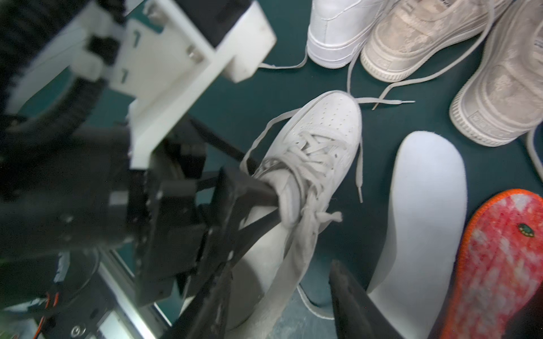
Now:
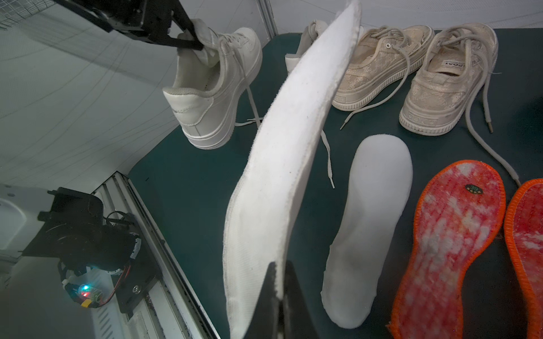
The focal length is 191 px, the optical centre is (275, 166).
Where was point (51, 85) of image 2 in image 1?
out of view
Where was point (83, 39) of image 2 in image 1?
out of view
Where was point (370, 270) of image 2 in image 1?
[411, 328]
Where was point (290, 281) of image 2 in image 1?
on the gripper
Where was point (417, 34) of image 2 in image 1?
out of view
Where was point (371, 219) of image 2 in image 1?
[418, 264]
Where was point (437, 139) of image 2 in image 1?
[489, 150]
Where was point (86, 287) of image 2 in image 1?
out of view
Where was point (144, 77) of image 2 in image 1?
out of view
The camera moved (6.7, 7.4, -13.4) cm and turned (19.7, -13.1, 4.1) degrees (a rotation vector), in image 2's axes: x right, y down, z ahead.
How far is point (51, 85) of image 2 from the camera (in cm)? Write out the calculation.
Match in image 1: out of view, so can't triangulate
Depth by eye ≈ 40.6 cm
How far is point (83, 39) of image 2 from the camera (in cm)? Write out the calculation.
Match in image 1: out of view, so can't triangulate
Depth by eye ≈ 41.2 cm
